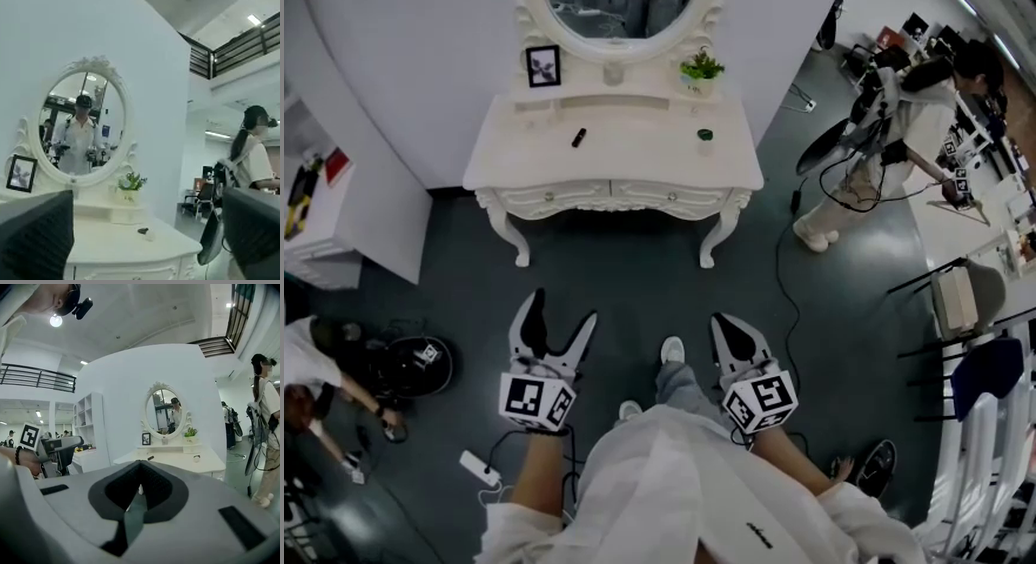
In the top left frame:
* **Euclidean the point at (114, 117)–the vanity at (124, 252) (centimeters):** 68
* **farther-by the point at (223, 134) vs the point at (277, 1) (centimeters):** 211
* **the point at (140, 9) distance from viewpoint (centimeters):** 112
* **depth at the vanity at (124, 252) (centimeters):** 62
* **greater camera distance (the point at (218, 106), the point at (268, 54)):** point at (218, 106)
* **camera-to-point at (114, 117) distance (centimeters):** 103
